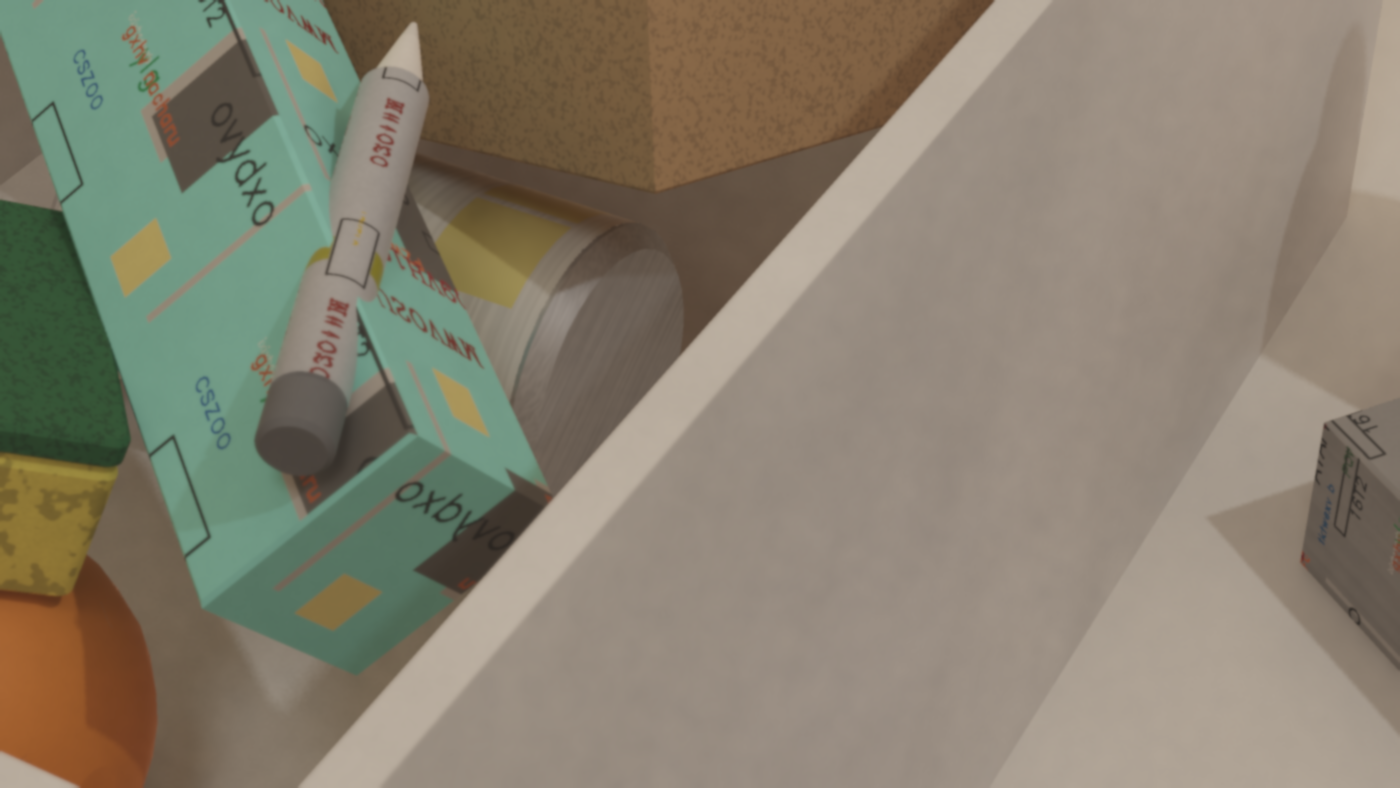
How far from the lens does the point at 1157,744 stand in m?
0.507

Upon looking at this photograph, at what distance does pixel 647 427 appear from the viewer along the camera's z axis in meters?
0.320

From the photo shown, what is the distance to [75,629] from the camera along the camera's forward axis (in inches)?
17.43

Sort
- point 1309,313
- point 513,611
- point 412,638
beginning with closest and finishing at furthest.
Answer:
point 513,611, point 412,638, point 1309,313

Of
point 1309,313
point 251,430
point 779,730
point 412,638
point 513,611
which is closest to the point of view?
point 513,611

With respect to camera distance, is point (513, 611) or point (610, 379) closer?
point (513, 611)

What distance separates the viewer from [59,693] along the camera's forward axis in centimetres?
43.6

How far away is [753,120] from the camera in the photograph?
0.491m

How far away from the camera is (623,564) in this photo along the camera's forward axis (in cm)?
31.5

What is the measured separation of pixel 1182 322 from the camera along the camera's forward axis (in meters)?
0.523

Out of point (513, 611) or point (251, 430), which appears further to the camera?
point (251, 430)

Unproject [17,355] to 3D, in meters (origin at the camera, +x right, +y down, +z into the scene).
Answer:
(-0.109, -0.006, 0.427)

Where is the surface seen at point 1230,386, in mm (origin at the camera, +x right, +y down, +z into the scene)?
(115, -2, 579)

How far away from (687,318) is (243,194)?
18.6 centimetres

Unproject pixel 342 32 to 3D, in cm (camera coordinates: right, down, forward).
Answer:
(-7.1, -7.2, 53.0)

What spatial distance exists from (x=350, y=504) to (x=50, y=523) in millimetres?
56

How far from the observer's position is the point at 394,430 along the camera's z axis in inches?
15.70

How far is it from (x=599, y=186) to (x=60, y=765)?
0.823ft

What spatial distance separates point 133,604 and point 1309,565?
0.238 m

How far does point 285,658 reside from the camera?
1.724 feet

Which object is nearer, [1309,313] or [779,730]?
[779,730]

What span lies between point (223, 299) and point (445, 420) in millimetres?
46

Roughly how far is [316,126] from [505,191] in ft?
0.290
